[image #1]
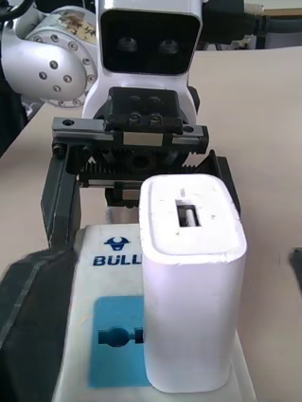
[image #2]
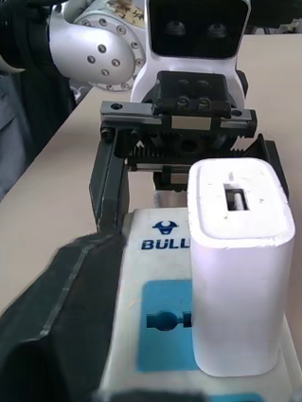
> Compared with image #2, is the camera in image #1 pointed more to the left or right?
right
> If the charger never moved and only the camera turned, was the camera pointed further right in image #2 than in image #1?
no
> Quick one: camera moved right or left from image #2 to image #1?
right
